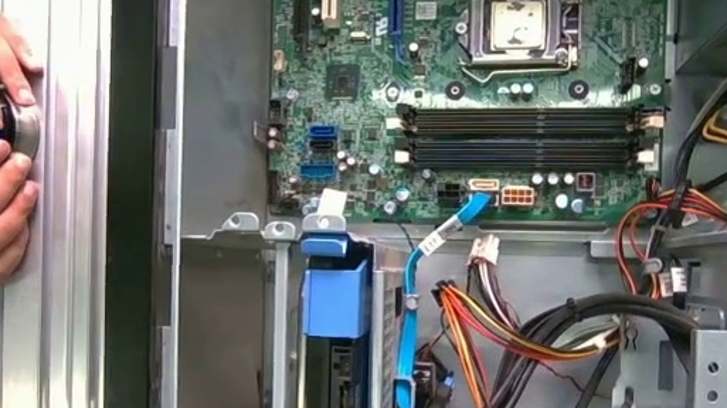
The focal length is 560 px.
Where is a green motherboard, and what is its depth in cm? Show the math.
Position in the image: (455, 60)
Edges: (272, 74), (665, 74)
Apparent size = 665 − 272 = 393 px
True size ≈ 24.6 cm
Distance from the camera = focal length × true size ÷ apparent size = 560 × 24.6 ÷ 393 = 35.1 cm
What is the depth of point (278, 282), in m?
0.227
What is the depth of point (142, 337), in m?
0.214
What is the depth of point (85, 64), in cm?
40.8
